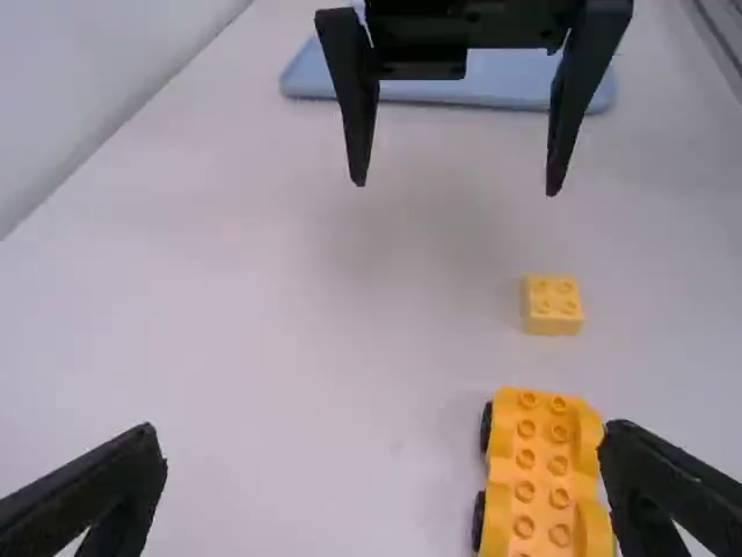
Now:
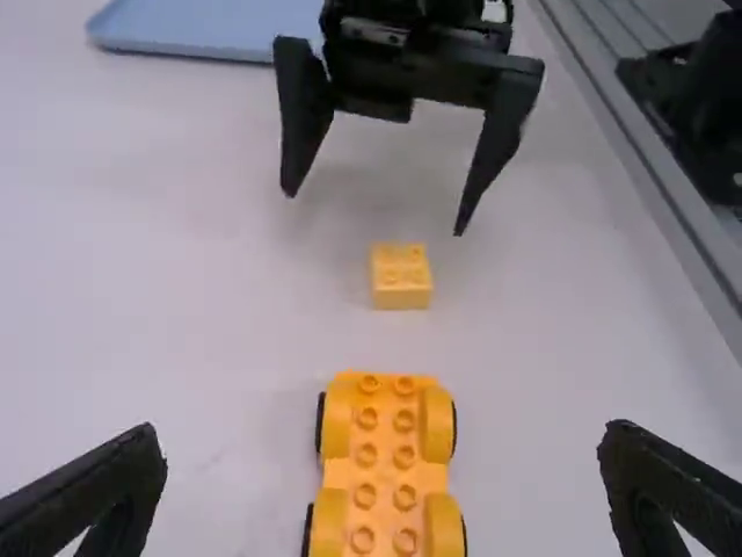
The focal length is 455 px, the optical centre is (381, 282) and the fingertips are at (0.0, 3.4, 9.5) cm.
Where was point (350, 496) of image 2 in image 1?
[513, 490]
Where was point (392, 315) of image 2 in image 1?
[546, 340]
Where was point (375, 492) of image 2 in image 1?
[533, 490]
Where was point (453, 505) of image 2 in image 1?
[603, 512]
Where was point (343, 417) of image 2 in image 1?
[507, 424]
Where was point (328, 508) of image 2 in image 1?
[496, 497]
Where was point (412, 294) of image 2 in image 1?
[564, 322]
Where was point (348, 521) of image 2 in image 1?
[512, 510]
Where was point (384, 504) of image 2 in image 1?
[541, 501]
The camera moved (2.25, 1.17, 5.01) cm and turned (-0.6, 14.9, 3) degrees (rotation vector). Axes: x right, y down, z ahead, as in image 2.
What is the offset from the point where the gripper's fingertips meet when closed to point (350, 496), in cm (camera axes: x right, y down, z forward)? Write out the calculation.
Match in image 1: (513, 490)
Lens distortion: small
With the camera's turn undone = (513, 490) rotated by (0.6, -14.9, -3) degrees = (401, 472)
Shift in x = 401 - 350 = 51 px
Pixels from centre = 401 - 381 = 20 px
Depth = (focal length * move right - pixels from centre * move ahead) / shift = (455 * 2.25 - 20 * 5.01) / 51 = (1023.75 - 100.2) / 51 = 923.55 / 51 = 18.1 cm
Right of the camera = (x - centre x) * depth / focal length = (350 - 381) * 18.1 / 455 = -1.2 cm
Down from the camera = (y - centre y) * depth / focal length = (496 - 282) * 18.1 / 455 = 8.5 cm
Offset = (right, down, depth) - fingertips = (-1.2, 8.5, 18.1) - (0.0, 3.4, 9.5) = (-1.2, 5.1, 8.6) cm
Would the fingertips close on that exact spot? no
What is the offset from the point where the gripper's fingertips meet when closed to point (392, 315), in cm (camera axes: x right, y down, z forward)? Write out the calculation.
Match in image 1: (546, 340)
Lens distortion: small
With the camera's turn undone = (546, 340) rotated by (0.6, -14.9, -3) degrees = (423, 327)
Shift in x = 423 - 392 = 31 px
Pixels from centre = 423 - 381 = 42 px
Depth = (focal length * move right - pixels from centre * move ahead) / shift = (455 * 2.25 - 42 * 5.01) / 31 = (1023.75 - 210.42) / 31 = 813.33 / 31 = 26.2 cm
Right of the camera = (x - centre x) * depth / focal length = (392 - 381) * 26.2 / 455 = 0.6 cm
Down from the camera = (y - centre y) * depth / focal length = (315 - 282) * 26.2 / 455 = 1.9 cm
Offset = (right, down, depth) - fingertips = (0.6, 1.9, 26.2) - (0.0, 3.4, 9.5) = (0.6, -1.5, 16.7) cm
Would the fingertips close on that exact spot? no
